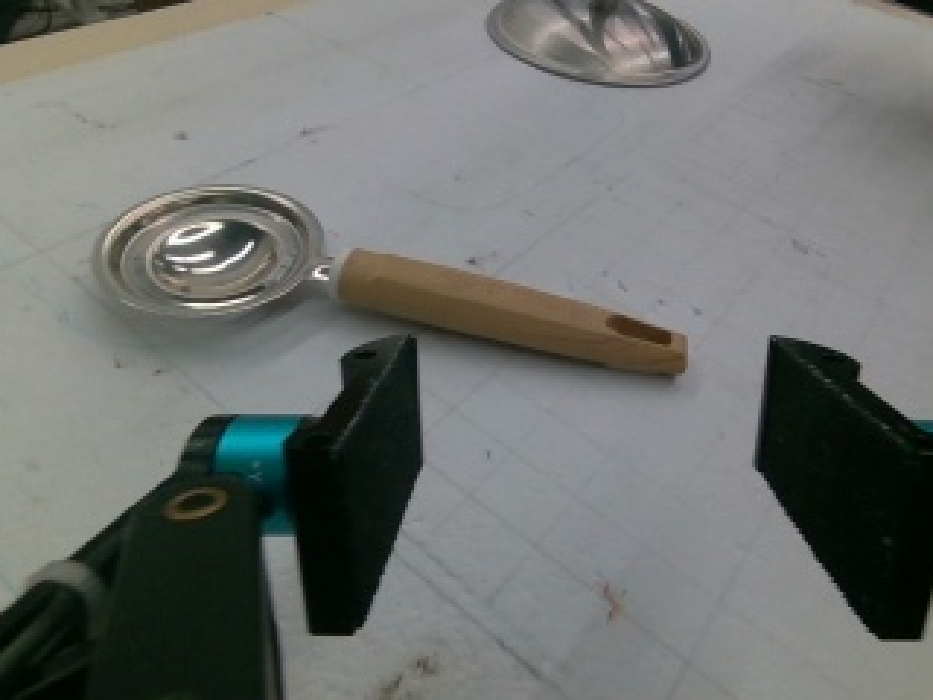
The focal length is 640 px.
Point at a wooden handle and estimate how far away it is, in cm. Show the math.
Pixel: (511, 313)
Edges: (341, 273), (687, 355)
Span in the image = sqrt((687 - 341)**2 + (355 - 273)**2) = 356 px
True span ~ 11.8 cm
Distance = focal length * true span / span in the image = 640 * 11.8 / 356 = 21.2 cm
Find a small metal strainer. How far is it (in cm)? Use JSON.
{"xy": [208, 266], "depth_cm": 21.6}
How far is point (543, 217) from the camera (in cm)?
27.2
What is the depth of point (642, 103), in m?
0.358
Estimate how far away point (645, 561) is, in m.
0.171
